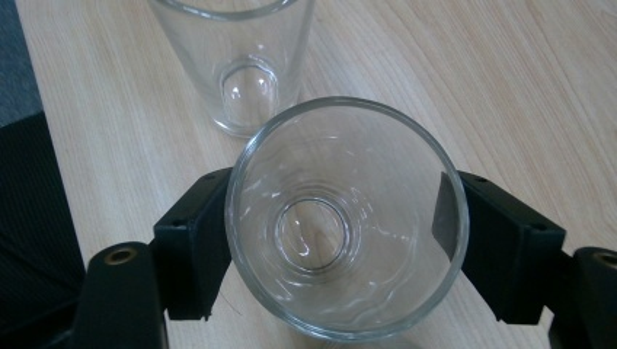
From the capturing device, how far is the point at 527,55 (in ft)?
0.766

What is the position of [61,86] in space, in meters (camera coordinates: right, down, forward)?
(-0.153, -0.055, 0.195)

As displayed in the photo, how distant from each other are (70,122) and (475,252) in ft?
0.731

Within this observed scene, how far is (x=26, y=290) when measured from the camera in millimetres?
201

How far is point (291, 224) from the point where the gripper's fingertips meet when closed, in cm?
7.1

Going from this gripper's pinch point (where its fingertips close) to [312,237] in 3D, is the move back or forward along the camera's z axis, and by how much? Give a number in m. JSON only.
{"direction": "forward", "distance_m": 0.065}

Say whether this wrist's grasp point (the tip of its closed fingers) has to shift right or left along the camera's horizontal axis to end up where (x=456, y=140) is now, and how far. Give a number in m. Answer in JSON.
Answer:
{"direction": "right", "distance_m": 0.091}

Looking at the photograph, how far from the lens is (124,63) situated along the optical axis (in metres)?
0.203

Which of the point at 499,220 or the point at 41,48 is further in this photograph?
the point at 41,48

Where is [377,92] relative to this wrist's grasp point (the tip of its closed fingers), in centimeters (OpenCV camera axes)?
(3.9, -6.5, 10.2)

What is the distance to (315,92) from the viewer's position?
0.210 metres

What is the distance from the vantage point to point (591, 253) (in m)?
0.067

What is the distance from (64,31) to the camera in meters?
0.205

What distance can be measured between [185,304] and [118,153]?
0.491 feet

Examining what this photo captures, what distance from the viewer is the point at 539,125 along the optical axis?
0.219m

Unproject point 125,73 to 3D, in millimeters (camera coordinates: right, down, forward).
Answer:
(-116, -65, 201)

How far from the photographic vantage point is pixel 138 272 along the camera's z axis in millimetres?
61

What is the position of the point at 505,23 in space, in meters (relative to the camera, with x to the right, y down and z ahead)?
(0.152, -0.116, 0.239)

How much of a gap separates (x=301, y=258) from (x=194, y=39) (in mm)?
120

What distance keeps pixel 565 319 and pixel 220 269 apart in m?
0.080

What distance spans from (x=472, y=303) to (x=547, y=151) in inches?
4.64

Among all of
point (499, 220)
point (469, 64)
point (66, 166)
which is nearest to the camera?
point (499, 220)

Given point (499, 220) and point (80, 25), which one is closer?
point (499, 220)

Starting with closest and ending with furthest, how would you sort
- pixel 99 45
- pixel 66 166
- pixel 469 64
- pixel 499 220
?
pixel 499 220, pixel 66 166, pixel 99 45, pixel 469 64

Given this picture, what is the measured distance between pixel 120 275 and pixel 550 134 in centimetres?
26.4

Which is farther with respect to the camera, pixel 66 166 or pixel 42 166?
pixel 42 166

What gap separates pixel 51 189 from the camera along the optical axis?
0.211 metres
